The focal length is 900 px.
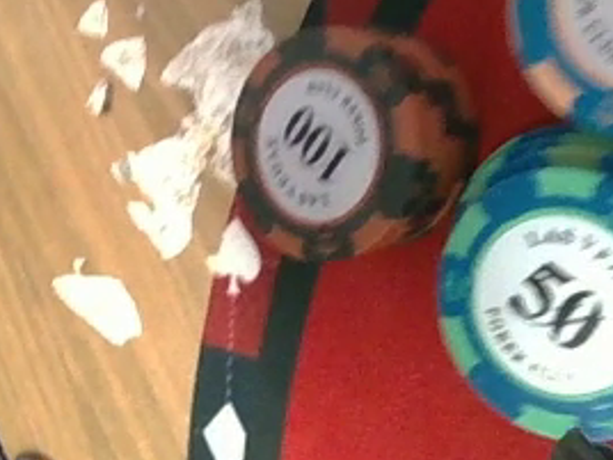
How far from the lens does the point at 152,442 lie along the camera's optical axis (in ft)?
0.73

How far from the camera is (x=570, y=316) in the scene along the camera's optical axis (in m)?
0.14

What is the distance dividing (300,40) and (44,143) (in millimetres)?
115

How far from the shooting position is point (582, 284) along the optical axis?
0.13m

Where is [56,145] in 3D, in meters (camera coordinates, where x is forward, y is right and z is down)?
(0.239, -0.069, -0.023)

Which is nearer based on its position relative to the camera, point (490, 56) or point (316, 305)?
point (490, 56)

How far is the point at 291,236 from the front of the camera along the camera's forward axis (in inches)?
6.23

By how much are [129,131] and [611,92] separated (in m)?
0.13

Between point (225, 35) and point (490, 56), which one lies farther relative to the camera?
point (225, 35)

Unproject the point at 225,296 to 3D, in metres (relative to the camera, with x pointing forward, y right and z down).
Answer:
(0.198, -0.018, 0.014)

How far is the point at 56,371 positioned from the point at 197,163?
8.2cm

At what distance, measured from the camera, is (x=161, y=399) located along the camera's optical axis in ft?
0.71

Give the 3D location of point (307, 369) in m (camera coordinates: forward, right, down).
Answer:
(0.184, 0.000, 0.028)

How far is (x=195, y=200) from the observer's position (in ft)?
0.67

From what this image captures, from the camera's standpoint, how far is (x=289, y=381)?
18.8 centimetres

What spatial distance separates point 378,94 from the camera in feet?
0.47

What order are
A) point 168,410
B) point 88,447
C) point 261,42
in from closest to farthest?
1. point 261,42
2. point 168,410
3. point 88,447

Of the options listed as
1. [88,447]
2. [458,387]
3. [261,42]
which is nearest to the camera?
[458,387]

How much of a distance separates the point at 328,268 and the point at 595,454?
95 mm

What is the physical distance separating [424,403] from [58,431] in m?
0.12

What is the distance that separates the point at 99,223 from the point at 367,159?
0.10 m

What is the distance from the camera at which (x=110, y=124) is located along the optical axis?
223 mm

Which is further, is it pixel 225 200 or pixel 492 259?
pixel 225 200
